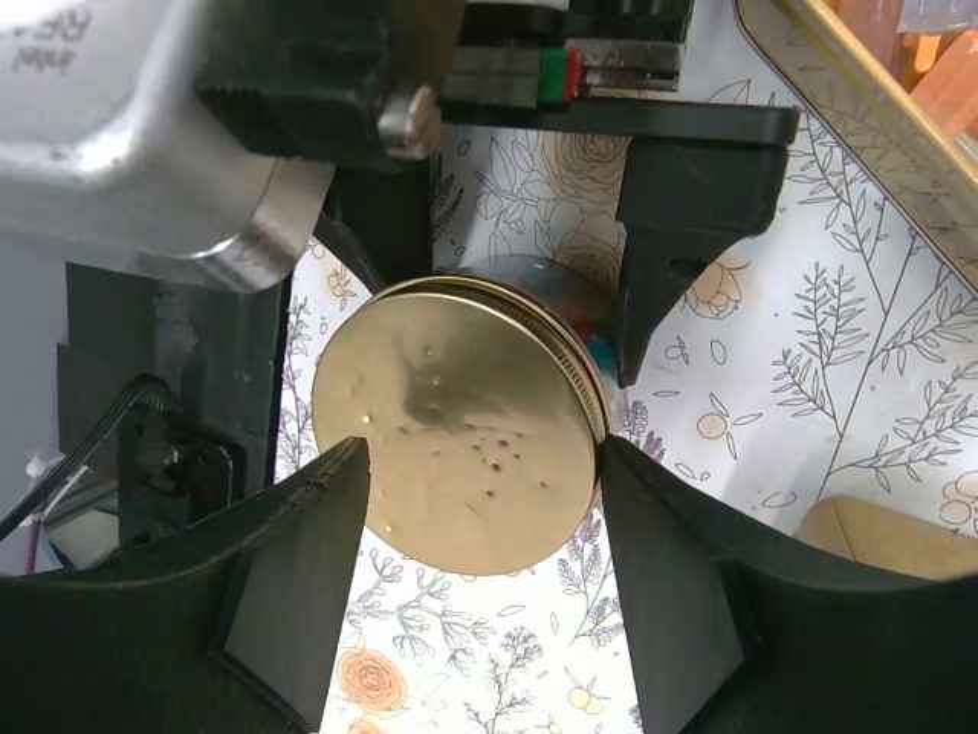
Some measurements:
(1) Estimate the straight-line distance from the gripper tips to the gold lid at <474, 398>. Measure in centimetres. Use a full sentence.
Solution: Right now, the gold lid at <474, 398> is 1.3 cm from the gripper tips.
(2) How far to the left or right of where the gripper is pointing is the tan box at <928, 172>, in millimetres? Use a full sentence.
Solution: Measured sideways from the fingers, the position of the tan box at <928, 172> is 98 mm right.
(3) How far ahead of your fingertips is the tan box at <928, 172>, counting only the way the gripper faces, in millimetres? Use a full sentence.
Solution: The approach-axis offset between the TCP and the tan box at <928, 172> is 38 mm.
